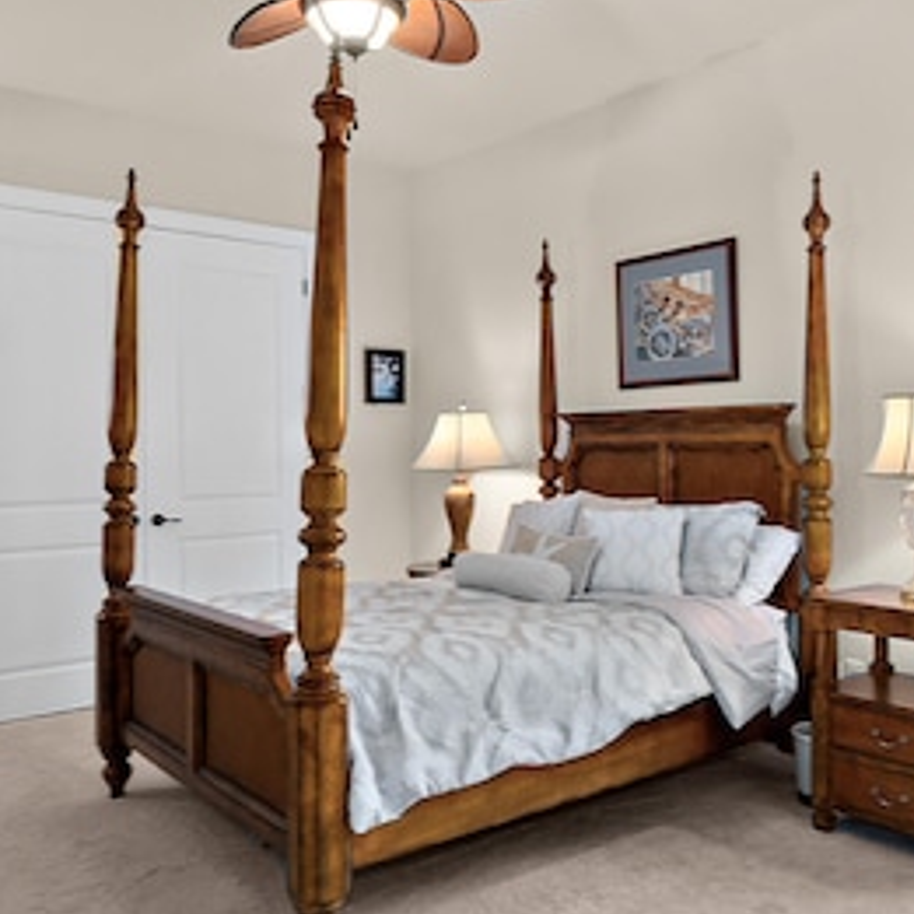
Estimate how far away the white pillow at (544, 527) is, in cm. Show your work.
Endpoints: (500, 550), (578, 498)
Actual size ≈ 39.5 cm
Size in pixels = √((578 - 500)² + (550 - 498)²) = 94 px
Focal length ≈ 1020 px
Depth = focal length × actual size / size in pixels = 1020 × 39.5 / 94 = 428.6 cm
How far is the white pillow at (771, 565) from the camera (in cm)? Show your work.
Endpoints: (781, 525), (755, 605)
Actual size ≈ 30.8 cm
Size in pixels = √((781 - 755)² + (605 - 525)²) = 84 px
Depth = focal length × actual size / size in pixels = 1020 × 30.8 / 84 = 374.0 cm
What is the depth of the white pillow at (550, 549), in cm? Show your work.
Endpoints: (514, 531), (590, 586)
Actual size ≈ 35.2 cm
Size in pixels = √((590 - 514)² + (586 - 531)²) = 94 px
Depth = focal length × actual size / size in pixels = 1020 × 35.2 / 94 = 382.0 cm
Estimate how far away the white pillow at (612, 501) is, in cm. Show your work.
Endpoints: (576, 499), (659, 502)
Actual size ≈ 35.4 cm
Size in pixels = √((659 - 576)² + (502 - 499)²) = 83 px
Depth = focal length × actual size / size in pixels = 1020 × 35.4 / 83 = 435.0 cm
